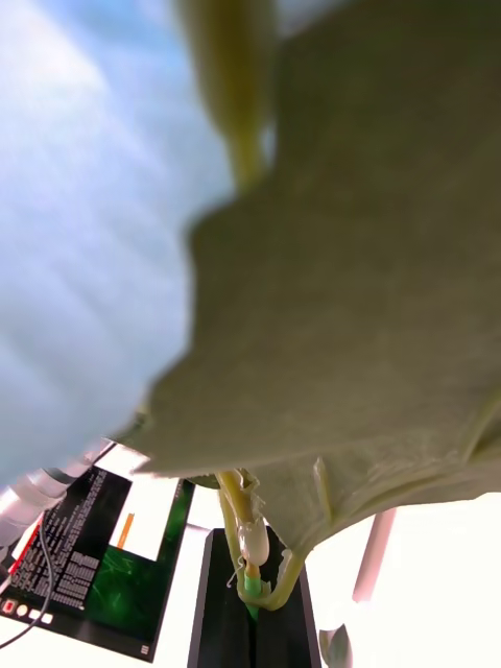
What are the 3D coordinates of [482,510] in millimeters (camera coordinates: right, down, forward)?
(224, 166, 383)

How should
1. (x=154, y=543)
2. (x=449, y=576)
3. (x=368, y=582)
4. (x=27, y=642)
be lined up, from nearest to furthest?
(x=449, y=576) < (x=368, y=582) < (x=27, y=642) < (x=154, y=543)

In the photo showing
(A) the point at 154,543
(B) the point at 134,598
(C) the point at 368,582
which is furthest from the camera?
(A) the point at 154,543

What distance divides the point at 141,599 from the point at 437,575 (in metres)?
1.368

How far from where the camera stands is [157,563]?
155.0 centimetres

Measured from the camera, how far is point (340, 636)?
521mm

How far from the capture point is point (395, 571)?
0.468 meters

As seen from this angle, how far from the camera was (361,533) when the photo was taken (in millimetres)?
538

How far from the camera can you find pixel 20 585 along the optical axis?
4.328 feet

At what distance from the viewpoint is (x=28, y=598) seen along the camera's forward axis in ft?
4.282

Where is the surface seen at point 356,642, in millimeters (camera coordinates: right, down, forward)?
(134, 371, 489)

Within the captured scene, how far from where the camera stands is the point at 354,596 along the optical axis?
20.54 inches

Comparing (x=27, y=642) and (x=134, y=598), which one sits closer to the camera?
(x=27, y=642)

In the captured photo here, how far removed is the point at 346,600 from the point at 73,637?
3.919ft

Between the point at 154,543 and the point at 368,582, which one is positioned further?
the point at 154,543

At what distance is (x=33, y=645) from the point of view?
124.1 centimetres

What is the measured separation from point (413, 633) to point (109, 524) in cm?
141.3

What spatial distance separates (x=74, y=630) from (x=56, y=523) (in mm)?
350

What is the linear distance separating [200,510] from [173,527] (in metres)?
0.227

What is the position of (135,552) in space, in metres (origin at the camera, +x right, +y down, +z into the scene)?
(-0.416, 0.822, 1.539)

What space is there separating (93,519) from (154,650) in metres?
0.491

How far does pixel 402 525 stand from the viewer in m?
0.483
